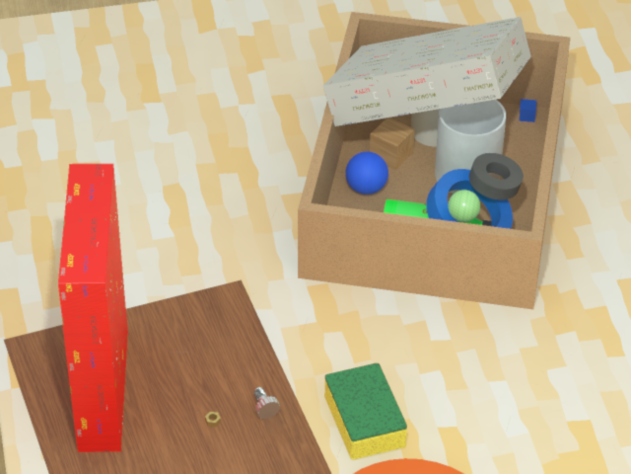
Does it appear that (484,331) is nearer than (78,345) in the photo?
No

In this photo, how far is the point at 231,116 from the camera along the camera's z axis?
9.038 feet

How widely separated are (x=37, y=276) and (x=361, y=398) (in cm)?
47.1

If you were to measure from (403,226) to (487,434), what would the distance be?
0.276m

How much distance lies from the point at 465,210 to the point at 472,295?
0.112m

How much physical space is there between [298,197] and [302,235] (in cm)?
16.8

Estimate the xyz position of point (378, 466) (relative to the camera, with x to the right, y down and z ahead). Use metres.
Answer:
(0.072, 0.263, 2.290)

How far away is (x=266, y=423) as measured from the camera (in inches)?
92.73

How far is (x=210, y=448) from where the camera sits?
7.633 feet

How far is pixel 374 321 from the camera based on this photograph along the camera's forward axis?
247.8 cm

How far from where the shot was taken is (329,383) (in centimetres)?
235.1

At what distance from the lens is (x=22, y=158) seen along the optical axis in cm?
268.9

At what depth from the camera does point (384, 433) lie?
230.0 cm

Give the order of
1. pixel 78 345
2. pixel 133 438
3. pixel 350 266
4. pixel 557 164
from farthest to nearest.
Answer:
pixel 557 164
pixel 350 266
pixel 133 438
pixel 78 345

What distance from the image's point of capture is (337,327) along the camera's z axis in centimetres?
247.0

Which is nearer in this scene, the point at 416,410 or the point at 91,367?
the point at 91,367

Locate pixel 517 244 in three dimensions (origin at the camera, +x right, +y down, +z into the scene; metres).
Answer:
(0.245, 0.009, 2.422)
